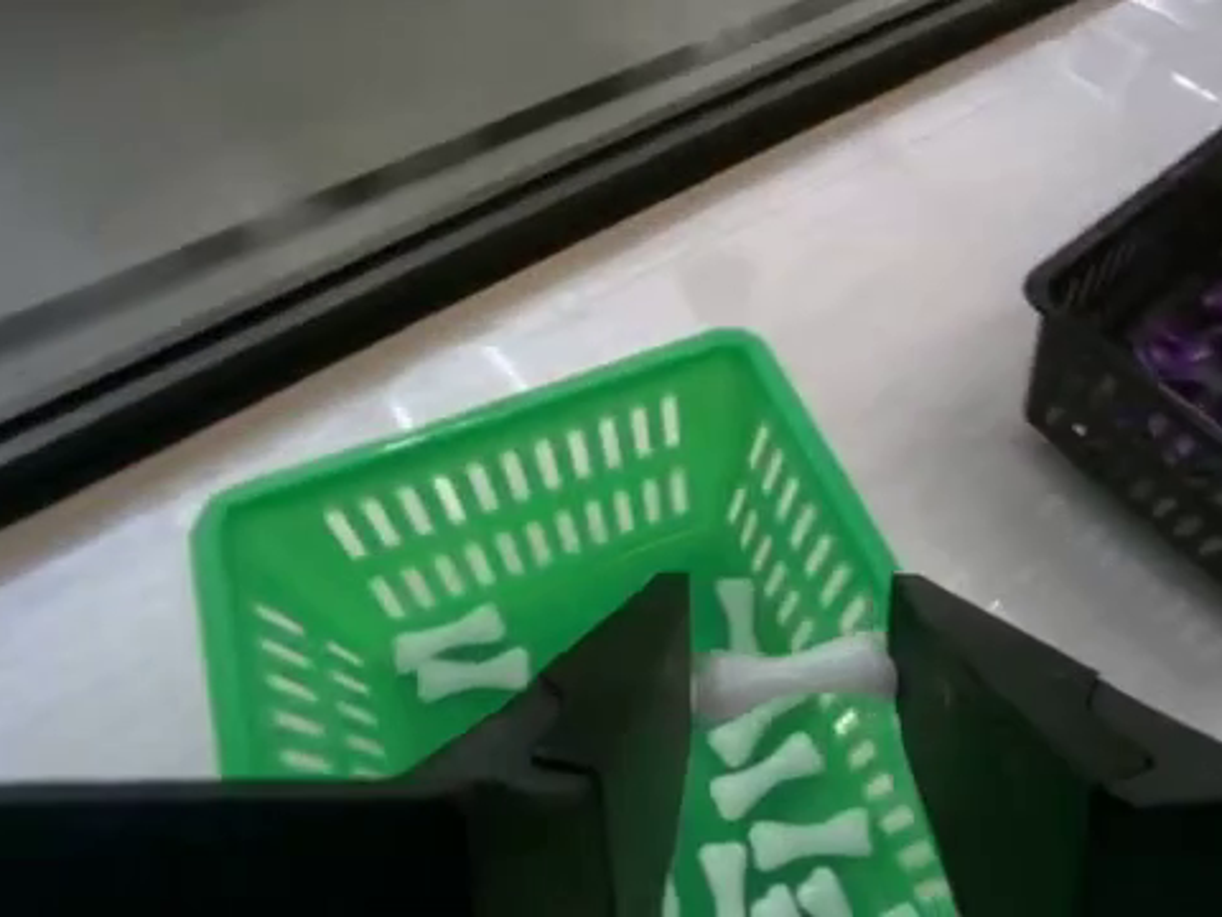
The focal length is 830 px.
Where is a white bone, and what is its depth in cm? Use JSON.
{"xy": [793, 762], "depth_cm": 17.9}
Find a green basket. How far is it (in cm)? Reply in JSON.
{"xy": [645, 469], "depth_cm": 18.6}
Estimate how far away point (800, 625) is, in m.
0.182
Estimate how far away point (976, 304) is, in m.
0.256
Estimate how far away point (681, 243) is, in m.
0.265
